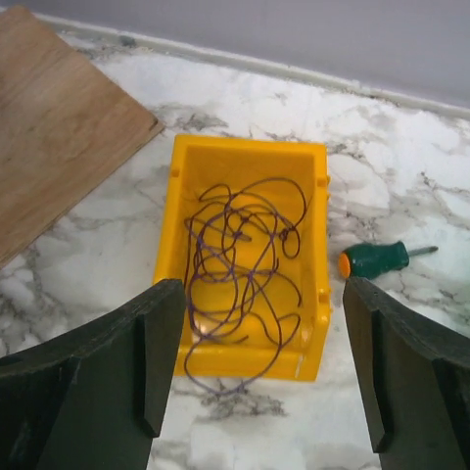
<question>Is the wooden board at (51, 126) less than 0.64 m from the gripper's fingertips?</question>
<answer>yes</answer>
